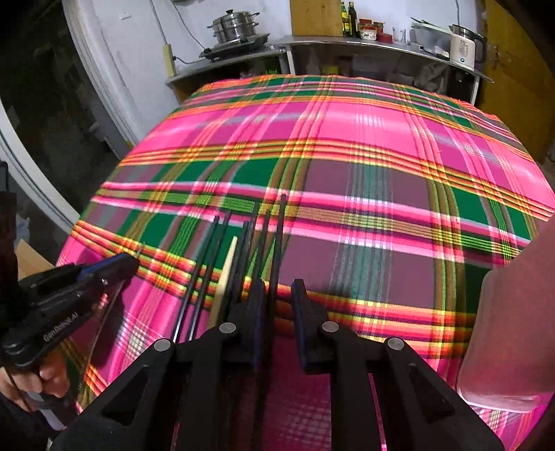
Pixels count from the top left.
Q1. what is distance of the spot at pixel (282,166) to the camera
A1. Roughly 18.3 cm

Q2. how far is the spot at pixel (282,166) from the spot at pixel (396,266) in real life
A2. Roughly 12.4 cm

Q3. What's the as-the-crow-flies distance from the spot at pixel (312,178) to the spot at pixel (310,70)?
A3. Roughly 127.2 cm

